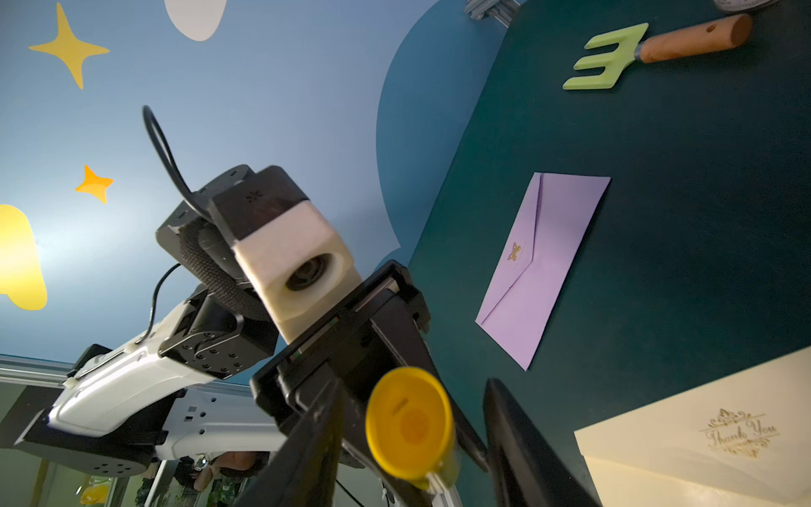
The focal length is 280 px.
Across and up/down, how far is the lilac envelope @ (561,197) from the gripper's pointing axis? The in-plane displacement from the gripper axis to the lilac envelope @ (561,197) amounts to 18.7 centimetres to the right and 3.0 centimetres down.
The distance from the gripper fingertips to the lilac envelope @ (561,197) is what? From the end effector fingertips to the lilac envelope it is 33.6 centimetres.
